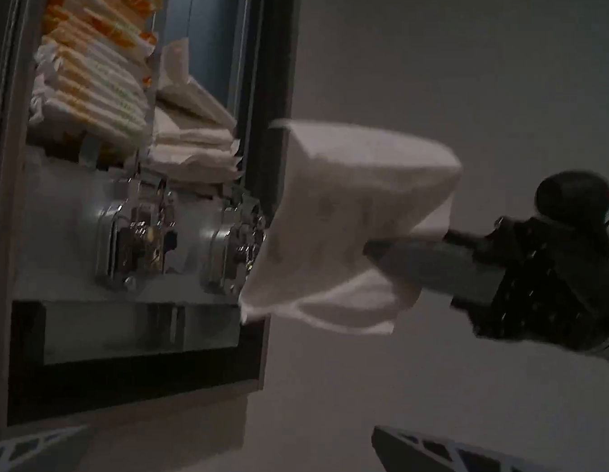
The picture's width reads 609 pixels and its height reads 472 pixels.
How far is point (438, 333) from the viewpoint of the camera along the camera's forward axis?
0.648 m

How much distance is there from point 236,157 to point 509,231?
248mm

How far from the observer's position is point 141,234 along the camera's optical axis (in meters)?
0.320

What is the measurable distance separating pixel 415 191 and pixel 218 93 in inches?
10.04

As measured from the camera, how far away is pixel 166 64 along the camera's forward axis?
35.2 centimetres

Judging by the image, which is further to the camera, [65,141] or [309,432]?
[309,432]

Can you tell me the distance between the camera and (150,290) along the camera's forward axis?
0.343 metres

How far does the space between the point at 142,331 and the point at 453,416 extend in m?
0.481

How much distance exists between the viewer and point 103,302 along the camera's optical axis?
0.305 metres

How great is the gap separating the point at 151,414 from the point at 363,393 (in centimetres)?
43.2

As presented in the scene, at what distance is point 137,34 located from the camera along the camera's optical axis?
0.318 metres

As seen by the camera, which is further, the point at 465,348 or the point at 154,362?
the point at 465,348

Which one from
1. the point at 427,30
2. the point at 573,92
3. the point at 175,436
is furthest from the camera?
the point at 427,30

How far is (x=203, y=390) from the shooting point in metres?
0.382

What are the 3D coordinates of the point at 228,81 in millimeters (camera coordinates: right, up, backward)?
(-72, 154, -446)

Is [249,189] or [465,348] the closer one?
[249,189]

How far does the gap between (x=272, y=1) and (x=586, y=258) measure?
40.2 centimetres

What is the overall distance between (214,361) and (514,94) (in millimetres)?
546

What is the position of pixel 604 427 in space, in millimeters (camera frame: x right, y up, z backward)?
(387, -229, -521)

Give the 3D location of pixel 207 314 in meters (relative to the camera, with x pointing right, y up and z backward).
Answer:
(-0.089, -0.072, -0.405)

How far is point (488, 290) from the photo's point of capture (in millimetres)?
278

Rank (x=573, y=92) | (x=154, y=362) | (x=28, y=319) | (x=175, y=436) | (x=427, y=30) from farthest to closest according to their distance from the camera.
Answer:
1. (x=427, y=30)
2. (x=573, y=92)
3. (x=175, y=436)
4. (x=154, y=362)
5. (x=28, y=319)

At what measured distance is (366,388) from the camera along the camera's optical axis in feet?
2.235
